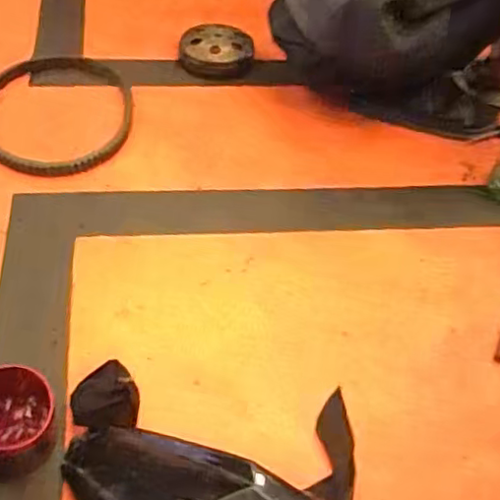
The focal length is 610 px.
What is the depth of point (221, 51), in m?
1.226
